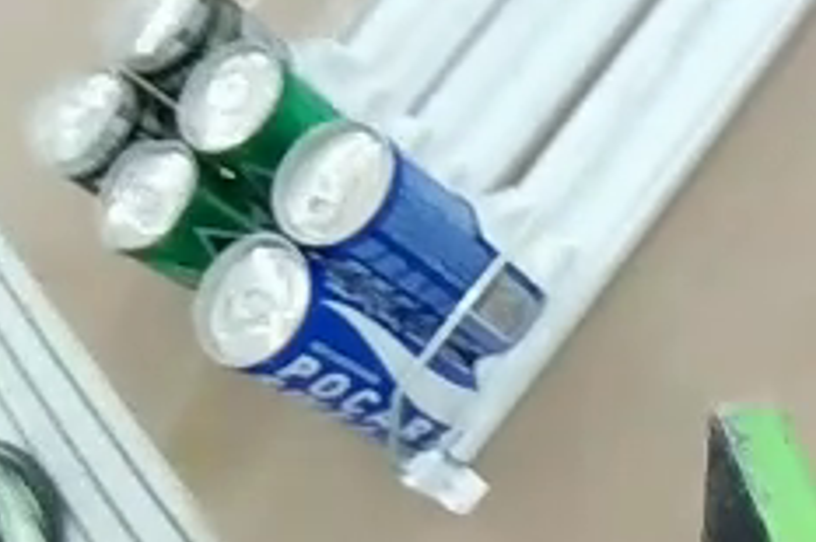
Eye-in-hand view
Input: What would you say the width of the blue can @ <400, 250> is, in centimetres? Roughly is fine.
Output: 6 centimeters
